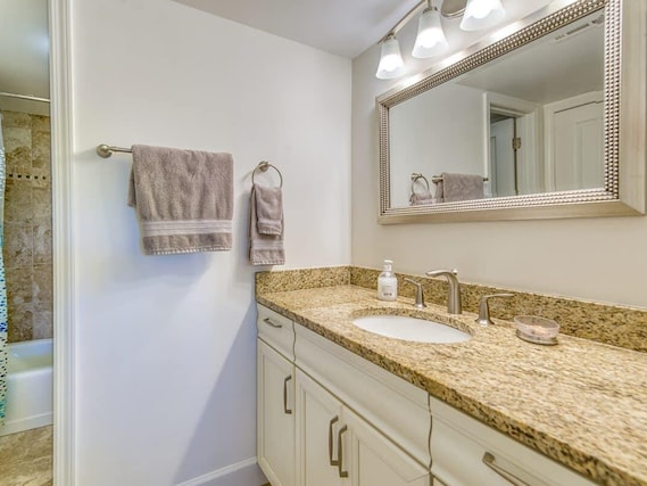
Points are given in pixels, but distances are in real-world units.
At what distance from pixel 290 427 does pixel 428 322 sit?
65cm

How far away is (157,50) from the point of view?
4.20 feet

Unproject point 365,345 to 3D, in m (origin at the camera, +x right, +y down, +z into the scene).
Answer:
(0.11, 0.27, 0.84)

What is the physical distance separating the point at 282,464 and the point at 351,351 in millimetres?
740

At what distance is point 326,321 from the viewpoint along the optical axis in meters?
1.05

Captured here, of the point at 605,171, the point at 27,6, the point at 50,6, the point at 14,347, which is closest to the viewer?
the point at 605,171

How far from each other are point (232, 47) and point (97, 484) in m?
1.88

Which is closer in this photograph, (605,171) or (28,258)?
(605,171)

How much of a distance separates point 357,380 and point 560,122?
959 mm

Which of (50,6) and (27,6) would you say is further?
(27,6)

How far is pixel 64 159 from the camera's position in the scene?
112 cm

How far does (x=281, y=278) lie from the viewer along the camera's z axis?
1552mm

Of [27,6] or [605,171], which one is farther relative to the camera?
[27,6]

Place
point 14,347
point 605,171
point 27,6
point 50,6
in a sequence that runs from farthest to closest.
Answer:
point 14,347 → point 27,6 → point 50,6 → point 605,171

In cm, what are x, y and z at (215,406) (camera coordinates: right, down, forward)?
(-49, 74, 141)

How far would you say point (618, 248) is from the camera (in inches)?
34.3

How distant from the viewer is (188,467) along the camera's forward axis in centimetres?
135

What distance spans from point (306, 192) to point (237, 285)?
58 cm

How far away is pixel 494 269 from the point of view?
45.3 inches

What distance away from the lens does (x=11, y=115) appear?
7.48 ft

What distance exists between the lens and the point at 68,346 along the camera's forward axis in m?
1.12

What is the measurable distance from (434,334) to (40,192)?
2935 mm

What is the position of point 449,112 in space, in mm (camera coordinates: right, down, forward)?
(508, -529, 1306)
